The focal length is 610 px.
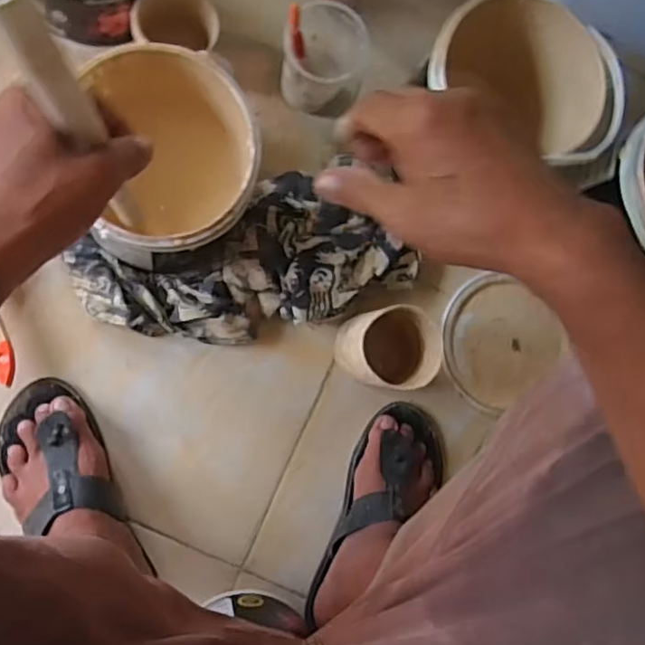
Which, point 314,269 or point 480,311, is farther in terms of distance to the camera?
point 480,311

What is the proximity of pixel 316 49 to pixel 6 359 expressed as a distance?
0.489 m

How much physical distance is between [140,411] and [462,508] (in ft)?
1.255

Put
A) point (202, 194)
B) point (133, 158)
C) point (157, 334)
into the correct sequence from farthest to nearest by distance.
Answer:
1. point (157, 334)
2. point (202, 194)
3. point (133, 158)

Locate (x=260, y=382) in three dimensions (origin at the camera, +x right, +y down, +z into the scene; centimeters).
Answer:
(-7.4, 6.9, 71.1)

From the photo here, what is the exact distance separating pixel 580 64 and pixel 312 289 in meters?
0.362

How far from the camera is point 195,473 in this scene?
0.682m

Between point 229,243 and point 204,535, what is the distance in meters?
0.330

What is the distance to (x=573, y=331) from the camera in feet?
1.045

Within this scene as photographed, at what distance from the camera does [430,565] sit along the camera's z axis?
434 mm

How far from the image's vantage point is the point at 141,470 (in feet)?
2.191

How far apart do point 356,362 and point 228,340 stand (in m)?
0.154

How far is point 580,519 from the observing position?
1.300 feet

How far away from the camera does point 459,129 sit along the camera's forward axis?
0.992 feet

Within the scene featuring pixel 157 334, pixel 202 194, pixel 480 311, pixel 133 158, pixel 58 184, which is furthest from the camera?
pixel 480 311

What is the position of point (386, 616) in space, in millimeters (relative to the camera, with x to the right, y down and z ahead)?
(43, 200, 426)

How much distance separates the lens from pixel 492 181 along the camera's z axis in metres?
0.300

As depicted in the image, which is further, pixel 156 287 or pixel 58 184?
pixel 156 287

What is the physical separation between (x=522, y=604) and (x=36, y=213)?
0.366 metres

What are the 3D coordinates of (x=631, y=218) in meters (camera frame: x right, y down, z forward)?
(0.315, -0.108, 0.654)

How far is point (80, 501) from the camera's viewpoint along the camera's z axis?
23.49 inches

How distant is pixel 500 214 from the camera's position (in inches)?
11.77

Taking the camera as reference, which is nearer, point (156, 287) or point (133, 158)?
point (133, 158)
